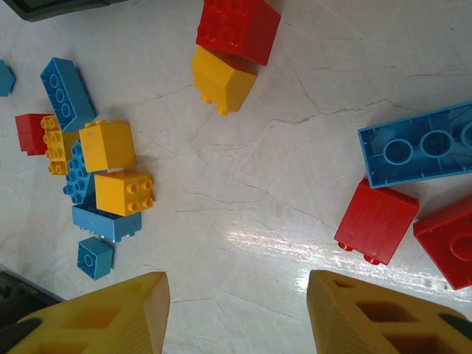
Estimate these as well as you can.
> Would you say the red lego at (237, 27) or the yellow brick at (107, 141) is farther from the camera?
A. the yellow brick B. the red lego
A
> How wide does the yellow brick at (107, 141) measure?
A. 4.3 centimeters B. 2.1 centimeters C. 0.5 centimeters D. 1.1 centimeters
A
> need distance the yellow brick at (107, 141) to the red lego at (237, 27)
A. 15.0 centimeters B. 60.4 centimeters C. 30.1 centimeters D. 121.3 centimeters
A
